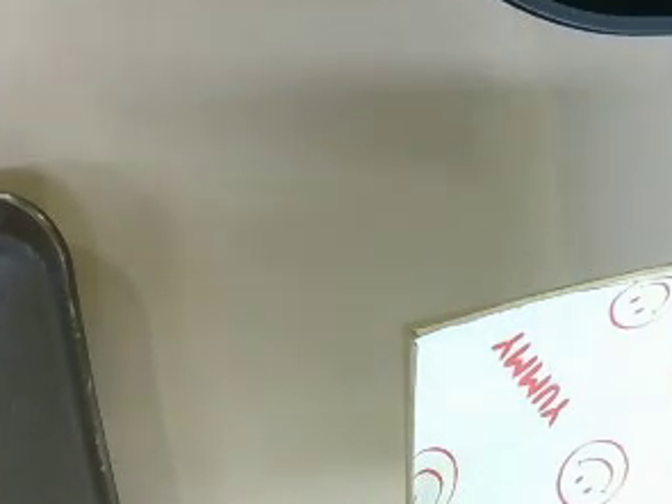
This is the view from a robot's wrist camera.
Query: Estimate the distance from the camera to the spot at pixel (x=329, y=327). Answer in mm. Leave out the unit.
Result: 316
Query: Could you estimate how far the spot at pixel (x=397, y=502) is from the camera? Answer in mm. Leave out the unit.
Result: 333
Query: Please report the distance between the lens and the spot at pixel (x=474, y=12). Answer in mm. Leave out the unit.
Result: 291
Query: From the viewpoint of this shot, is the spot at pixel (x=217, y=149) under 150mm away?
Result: No
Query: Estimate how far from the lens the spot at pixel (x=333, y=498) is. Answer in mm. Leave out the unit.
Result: 333
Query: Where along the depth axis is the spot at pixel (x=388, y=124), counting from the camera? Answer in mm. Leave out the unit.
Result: 299
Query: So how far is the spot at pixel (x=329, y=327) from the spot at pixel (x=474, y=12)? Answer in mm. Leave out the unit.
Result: 130
